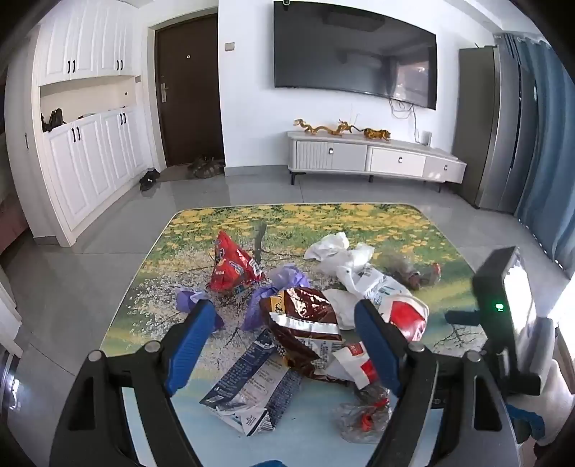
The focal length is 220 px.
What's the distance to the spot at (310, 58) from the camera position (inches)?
52.1 inches
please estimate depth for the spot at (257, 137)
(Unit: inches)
70.9 inches
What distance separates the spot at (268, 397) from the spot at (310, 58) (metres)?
2.021 metres
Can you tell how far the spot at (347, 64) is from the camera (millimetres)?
1344 millimetres
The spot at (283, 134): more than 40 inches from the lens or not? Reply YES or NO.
YES
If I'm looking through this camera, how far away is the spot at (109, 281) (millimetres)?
914 millimetres
